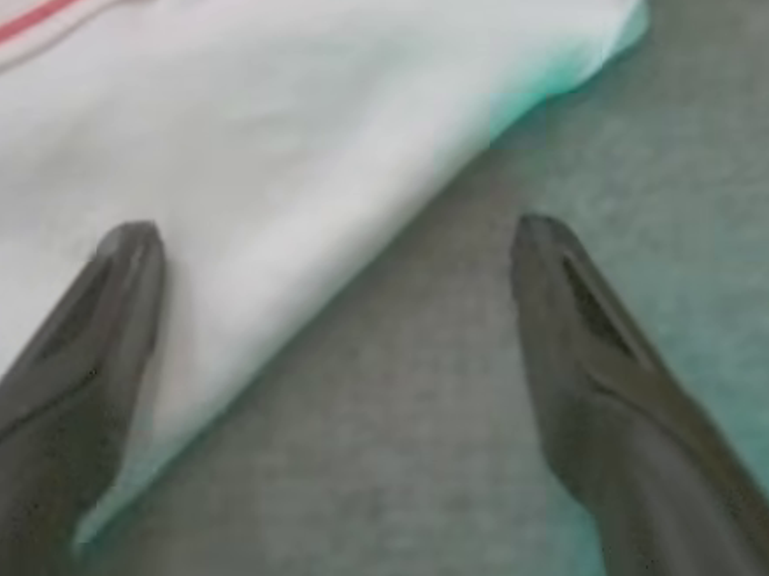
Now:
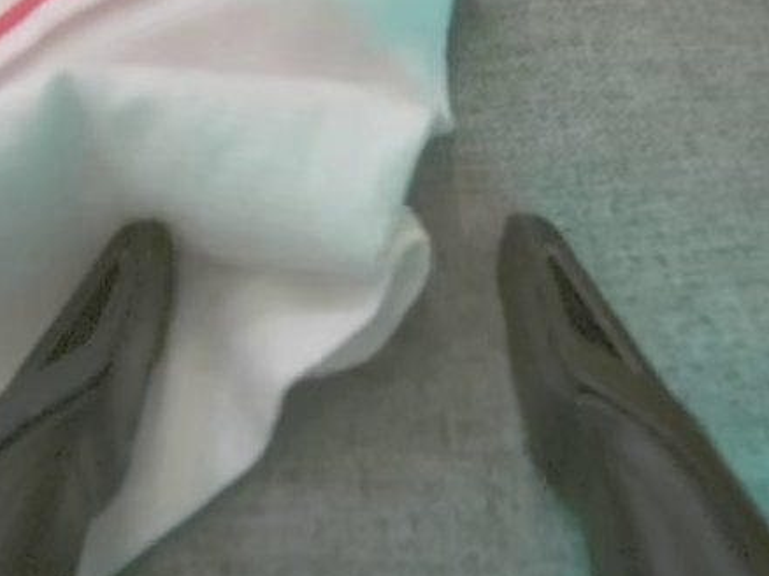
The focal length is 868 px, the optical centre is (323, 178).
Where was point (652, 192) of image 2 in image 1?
out of view
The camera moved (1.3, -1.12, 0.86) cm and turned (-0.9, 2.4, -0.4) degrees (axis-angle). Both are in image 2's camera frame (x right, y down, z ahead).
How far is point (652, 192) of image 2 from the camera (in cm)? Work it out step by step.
Match in image 1: out of view, so can't triangulate
Depth: about 10.1 cm
